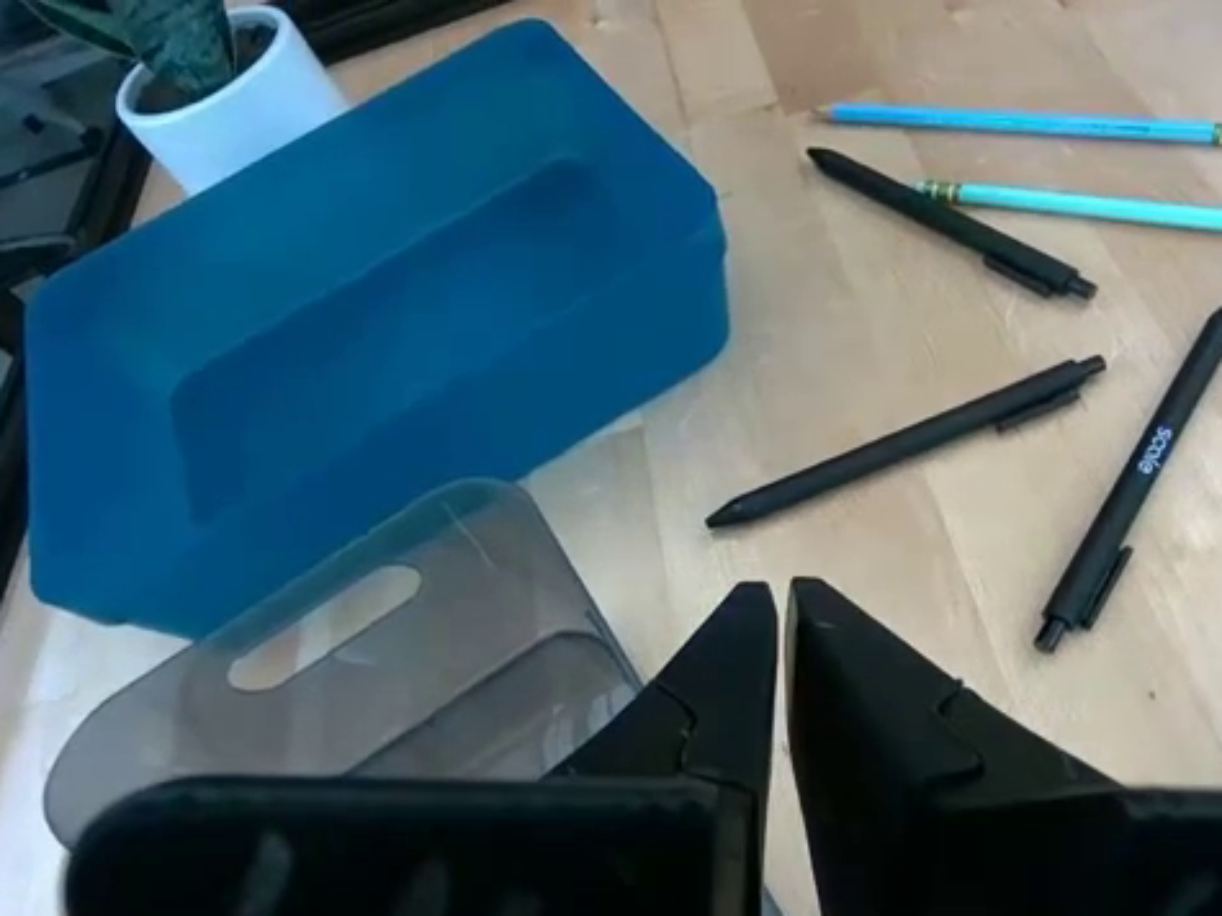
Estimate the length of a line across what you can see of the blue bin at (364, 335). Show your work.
Actual span ≈ 25.5 cm
Edge pixels: (29, 517), (680, 157)
Apparent span = √((680 - 29)² + (517 - 157)²) = 744 px
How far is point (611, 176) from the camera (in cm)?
39.3
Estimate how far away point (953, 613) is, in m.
0.25
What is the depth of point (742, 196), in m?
0.38
